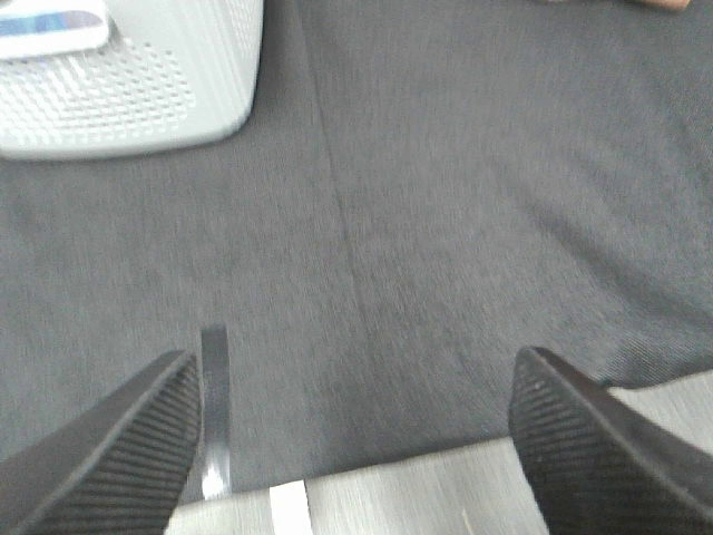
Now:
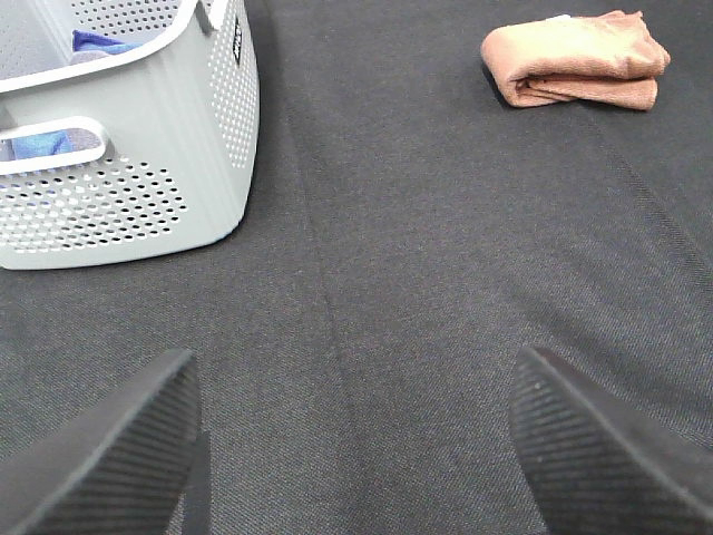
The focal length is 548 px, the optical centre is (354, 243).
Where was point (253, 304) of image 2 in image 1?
[263, 201]
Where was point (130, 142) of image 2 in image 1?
[134, 22]
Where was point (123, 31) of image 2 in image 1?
out of view
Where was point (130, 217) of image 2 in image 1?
[133, 102]
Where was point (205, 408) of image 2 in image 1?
[219, 301]
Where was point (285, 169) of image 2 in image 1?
[293, 56]
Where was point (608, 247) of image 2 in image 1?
[625, 158]
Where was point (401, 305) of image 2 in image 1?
[413, 209]
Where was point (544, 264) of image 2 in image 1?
[559, 173]
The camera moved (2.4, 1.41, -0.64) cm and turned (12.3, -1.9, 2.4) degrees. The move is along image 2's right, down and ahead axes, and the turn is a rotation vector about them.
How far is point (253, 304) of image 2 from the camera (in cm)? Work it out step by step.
In image 1: (263, 201)
Lens distortion: small
With the camera's turn undone = (263, 201) rotated by (-12.3, 1.9, -2.4) degrees = (282, 323)
Shift in x = 282 - 253 = 29 px
Pixels from centre = 282 - 354 = -72 px
Depth = (focal length · move right - pixels from centre · move ahead) / shift = (548 · 2.4 - (-72) · (-0.64)) / 29 = (1315.2 - 46.08) / 29 = 1269.12 / 29 = 43.8 cm
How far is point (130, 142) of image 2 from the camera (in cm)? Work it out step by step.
In image 1: (134, 22)
Lens distortion: small
With the camera's turn undone = (134, 22) rotated by (-12.3, 1.9, -2.4) degrees = (161, 160)
Shift in x = 161 - 130 = 31 px
Pixels from centre = 161 - 354 = -193 px
Depth = (focal length · move right - pixels from centre · move ahead) / shift = (548 · 2.4 - (-193) · (-0.64)) / 31 = (1315.2 - 123.52) / 31 = 1191.68 / 31 = 38.4 cm
